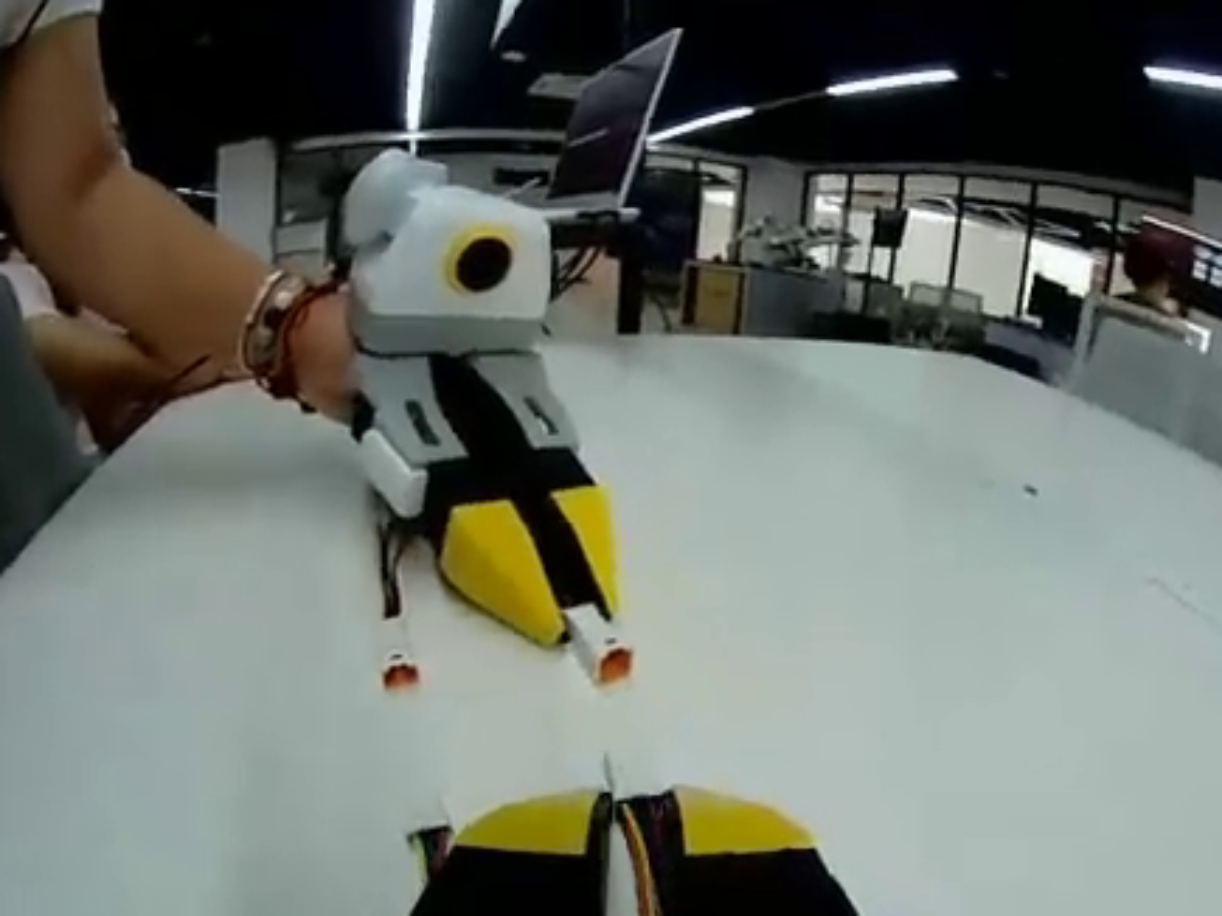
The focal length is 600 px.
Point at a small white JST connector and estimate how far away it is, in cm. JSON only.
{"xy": [599, 650], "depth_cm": 16.5}
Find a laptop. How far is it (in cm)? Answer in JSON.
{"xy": [613, 113], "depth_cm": 62.8}
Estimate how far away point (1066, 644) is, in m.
0.18
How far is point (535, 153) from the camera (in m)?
5.52
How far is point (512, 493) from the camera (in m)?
0.21
